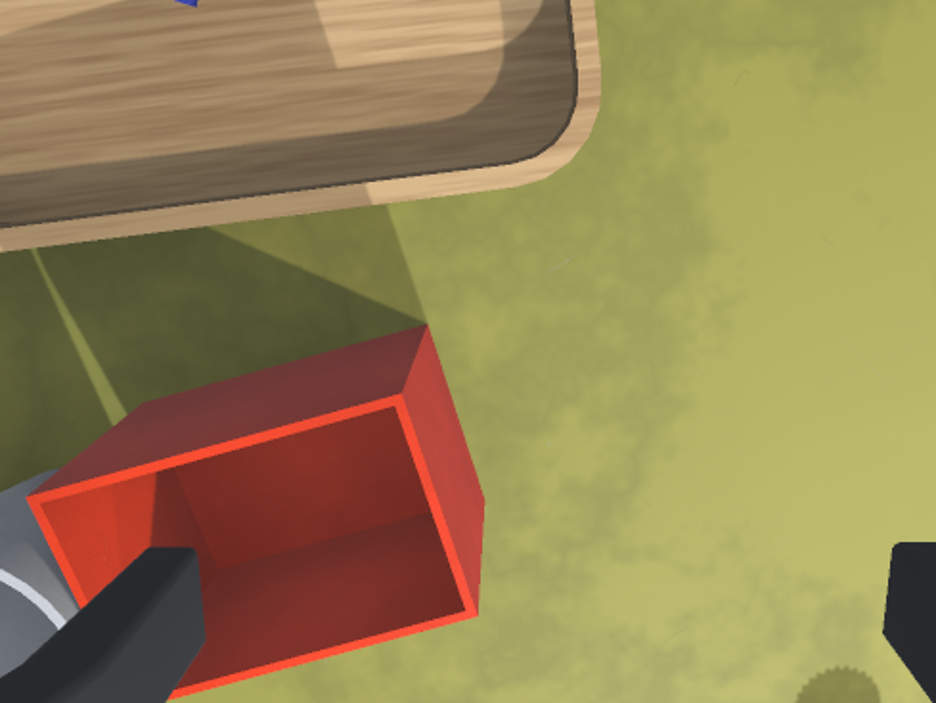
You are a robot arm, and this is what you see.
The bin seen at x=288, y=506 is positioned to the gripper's left.
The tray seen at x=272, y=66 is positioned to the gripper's left.
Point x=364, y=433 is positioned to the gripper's left.
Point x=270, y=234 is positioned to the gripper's left.
